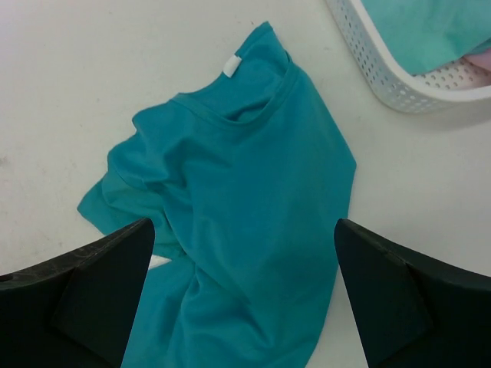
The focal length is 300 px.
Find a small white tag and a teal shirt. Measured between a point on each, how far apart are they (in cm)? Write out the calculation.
Small white tag: at (232, 64), depth ≈ 35.6 cm
Teal shirt: at (238, 168), depth ≈ 34.0 cm
Gap in the image plane ≈ 12.3 cm
Depth gap = 35.6 - 34.0 = 1.6 cm
Distance = sqrt(gap in the image plane^2 + depth gap^2) = sqrt(12.3^2 + 1.6^2) = 12.4 cm
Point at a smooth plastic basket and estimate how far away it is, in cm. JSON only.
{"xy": [457, 82], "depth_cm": 36.4}
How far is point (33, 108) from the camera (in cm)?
38.9
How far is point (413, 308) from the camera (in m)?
0.078
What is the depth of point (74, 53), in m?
0.405
